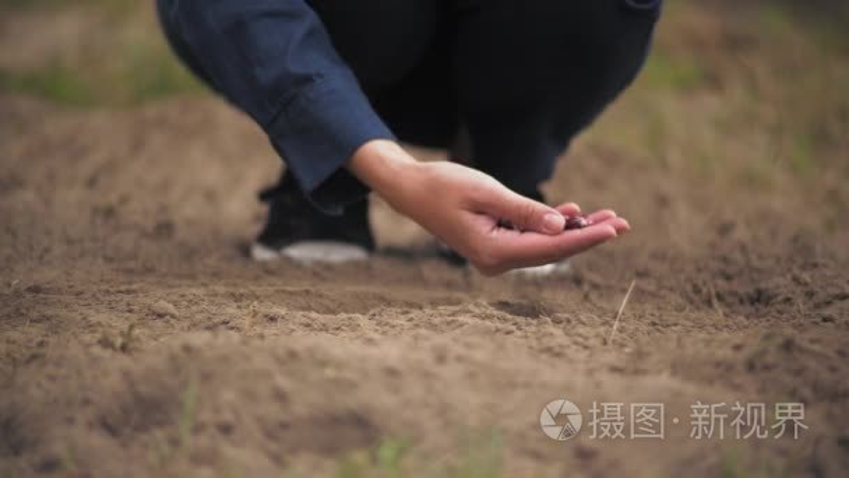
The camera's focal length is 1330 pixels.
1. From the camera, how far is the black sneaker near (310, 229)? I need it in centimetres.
158
